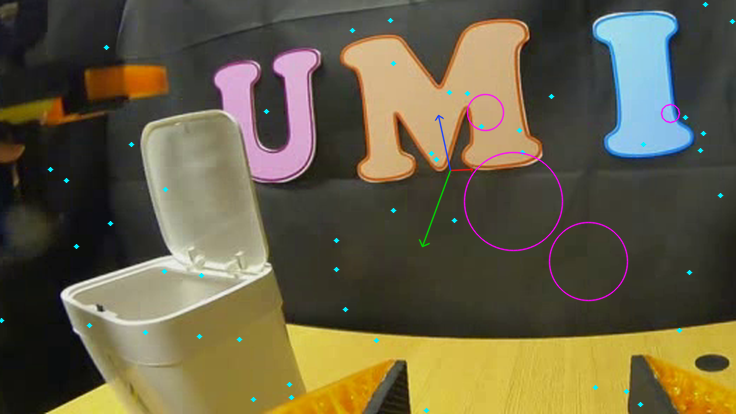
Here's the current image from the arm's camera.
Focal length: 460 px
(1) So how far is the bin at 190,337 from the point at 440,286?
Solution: approx. 60.0 cm
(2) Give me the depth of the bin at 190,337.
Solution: approx. 37.4 cm
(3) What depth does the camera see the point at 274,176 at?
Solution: approx. 102.7 cm
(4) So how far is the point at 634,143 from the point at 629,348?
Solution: approx. 40.4 cm
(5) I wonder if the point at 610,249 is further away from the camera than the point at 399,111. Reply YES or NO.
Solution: NO
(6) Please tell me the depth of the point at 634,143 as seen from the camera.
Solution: approx. 69.4 cm
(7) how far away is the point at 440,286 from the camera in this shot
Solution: approx. 89.0 cm
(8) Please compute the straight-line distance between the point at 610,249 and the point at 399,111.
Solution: approx. 49.3 cm
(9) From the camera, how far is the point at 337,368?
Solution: approx. 76.8 cm
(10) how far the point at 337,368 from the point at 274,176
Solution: approx. 49.2 cm
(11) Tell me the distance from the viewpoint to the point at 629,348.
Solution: approx. 62.9 cm
